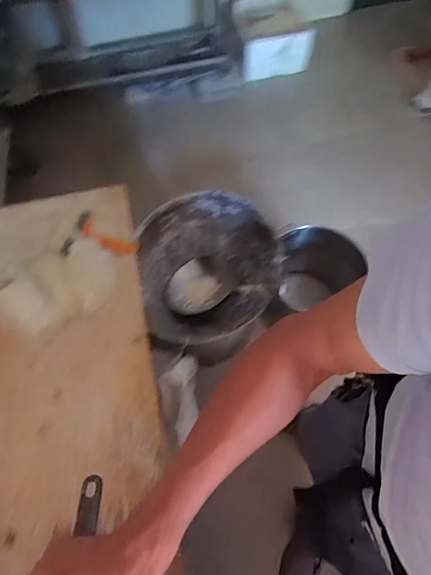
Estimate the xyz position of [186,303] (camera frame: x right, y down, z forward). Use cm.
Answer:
(-9.5, 5.2, 122.7)

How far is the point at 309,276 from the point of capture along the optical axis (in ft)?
5.278

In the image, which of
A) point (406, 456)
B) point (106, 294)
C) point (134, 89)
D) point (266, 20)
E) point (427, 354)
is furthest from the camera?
point (266, 20)

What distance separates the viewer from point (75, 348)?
32.44 inches

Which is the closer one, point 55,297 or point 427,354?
point 427,354

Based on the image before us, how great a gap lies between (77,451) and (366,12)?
2.647 m

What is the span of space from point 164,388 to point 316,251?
0.894 meters

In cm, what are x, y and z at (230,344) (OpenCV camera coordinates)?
(5.9, 22.0, 145.9)

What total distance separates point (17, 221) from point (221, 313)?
25.65 inches

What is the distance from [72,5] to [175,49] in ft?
2.106

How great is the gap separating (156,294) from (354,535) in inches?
35.18

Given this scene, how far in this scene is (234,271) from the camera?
4.141ft

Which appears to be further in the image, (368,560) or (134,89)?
(134,89)

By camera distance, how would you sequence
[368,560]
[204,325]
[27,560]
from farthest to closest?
[204,325] > [27,560] > [368,560]

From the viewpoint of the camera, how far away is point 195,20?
2.053 metres

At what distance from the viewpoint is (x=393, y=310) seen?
259 millimetres

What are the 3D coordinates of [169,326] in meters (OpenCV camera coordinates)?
(-0.147, 0.123, 1.184)

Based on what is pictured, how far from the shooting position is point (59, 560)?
1.009 ft

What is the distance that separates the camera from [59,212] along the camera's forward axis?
0.913 metres

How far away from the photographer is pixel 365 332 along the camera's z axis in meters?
0.283

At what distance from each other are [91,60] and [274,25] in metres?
1.179

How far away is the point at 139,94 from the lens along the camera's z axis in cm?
205.0
